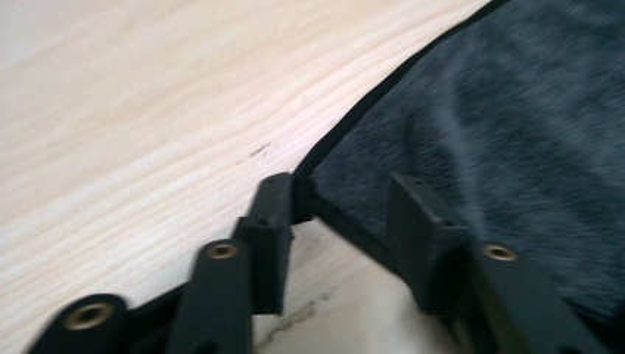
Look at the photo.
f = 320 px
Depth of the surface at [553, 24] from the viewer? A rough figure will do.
23 cm
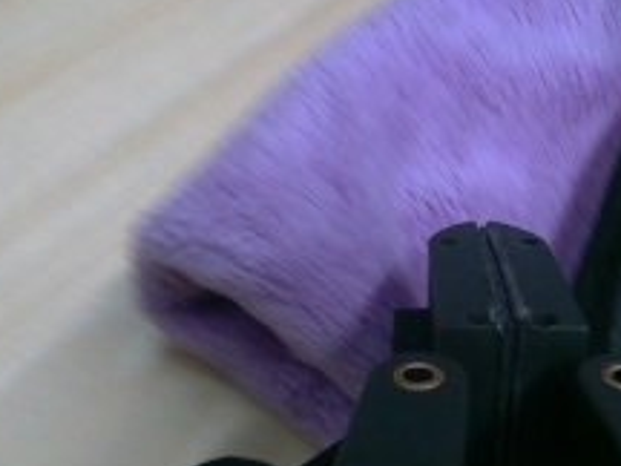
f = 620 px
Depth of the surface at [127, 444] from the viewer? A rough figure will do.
13 cm
